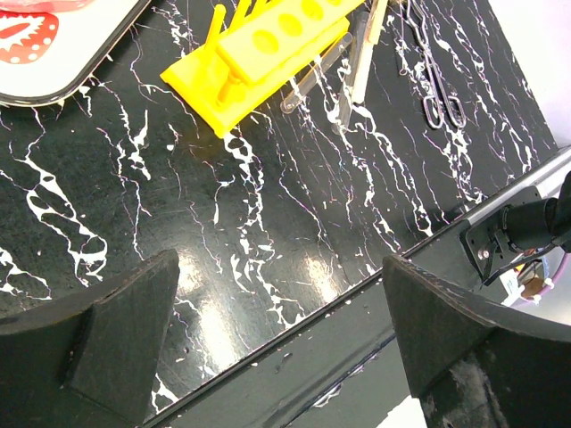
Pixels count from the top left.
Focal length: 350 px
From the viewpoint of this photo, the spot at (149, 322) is 5 inches away.
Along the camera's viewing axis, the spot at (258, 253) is 13 inches out.
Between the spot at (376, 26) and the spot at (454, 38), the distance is 7 inches.
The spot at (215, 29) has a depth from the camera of 11 inches.
